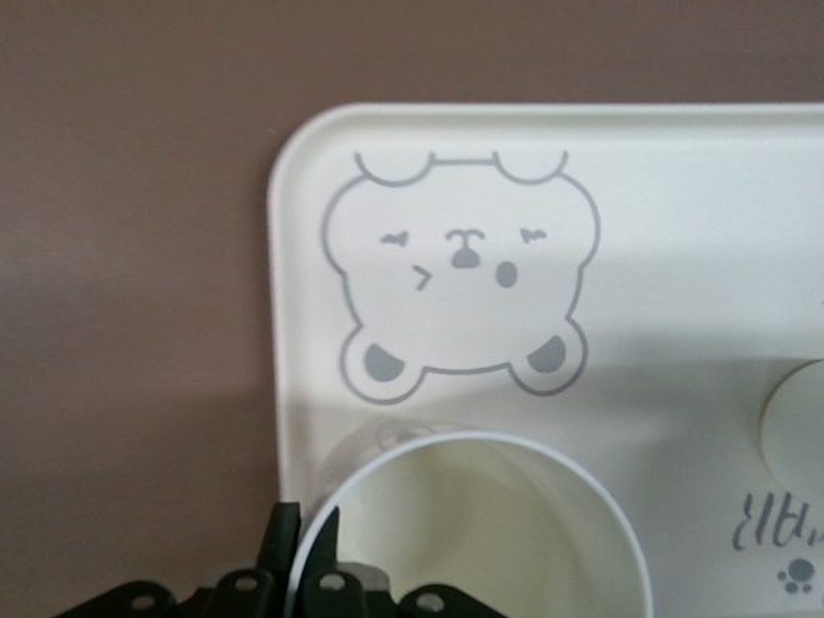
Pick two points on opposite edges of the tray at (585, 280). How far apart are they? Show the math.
Actual size ≈ 19.2 cm
Opposite edges: (278, 398), (768, 398)
Size in the image = 768 − 278 = 490 px
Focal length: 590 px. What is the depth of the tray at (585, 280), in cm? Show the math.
Distance from the camera = focal length × actual size ÷ size in the image = 590 × 19.2 ÷ 490 = 23.1 cm
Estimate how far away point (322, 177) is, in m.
0.21
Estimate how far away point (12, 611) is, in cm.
21.3
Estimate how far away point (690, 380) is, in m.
0.23
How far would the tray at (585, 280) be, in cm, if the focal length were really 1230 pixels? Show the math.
Distance from the camera = focal length × actual size ÷ size in the image = 1230 × 19.2 ÷ 490 = 48.2 cm
